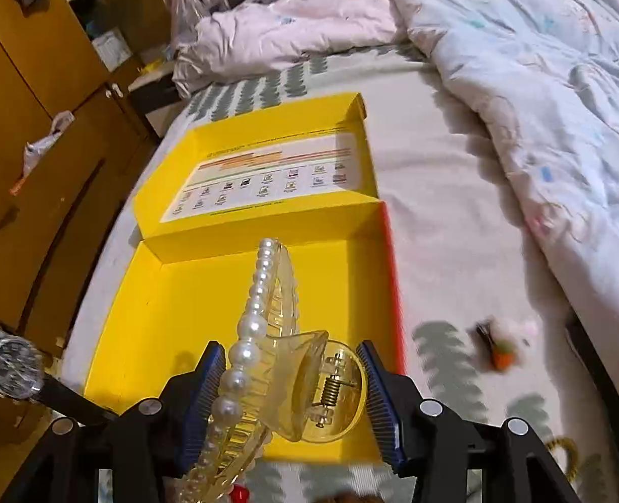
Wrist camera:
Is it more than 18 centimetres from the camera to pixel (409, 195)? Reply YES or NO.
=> YES.
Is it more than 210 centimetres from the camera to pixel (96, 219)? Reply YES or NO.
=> NO.
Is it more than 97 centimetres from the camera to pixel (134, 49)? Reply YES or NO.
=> YES.
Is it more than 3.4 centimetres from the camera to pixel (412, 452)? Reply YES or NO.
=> YES.
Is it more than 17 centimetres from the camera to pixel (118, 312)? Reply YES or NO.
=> YES.
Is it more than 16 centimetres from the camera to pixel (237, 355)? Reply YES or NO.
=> NO.
